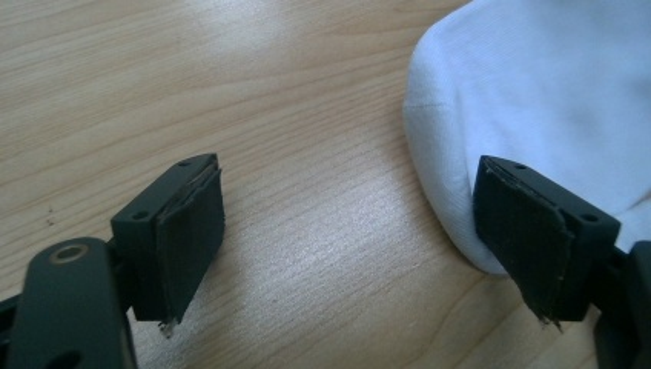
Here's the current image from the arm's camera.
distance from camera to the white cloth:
12 centimeters
